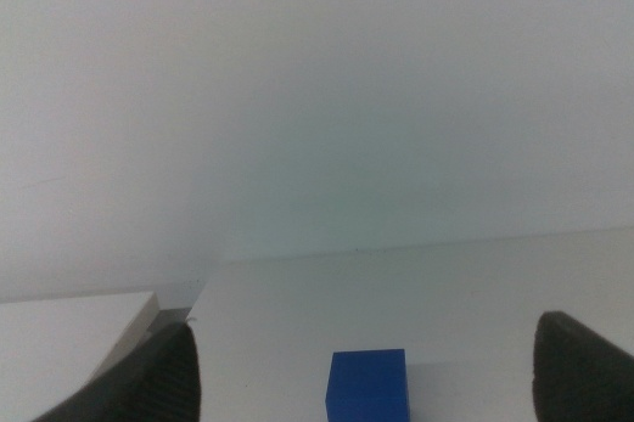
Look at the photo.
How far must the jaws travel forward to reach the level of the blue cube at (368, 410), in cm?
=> 17.4 centimetres
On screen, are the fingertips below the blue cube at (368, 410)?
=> no
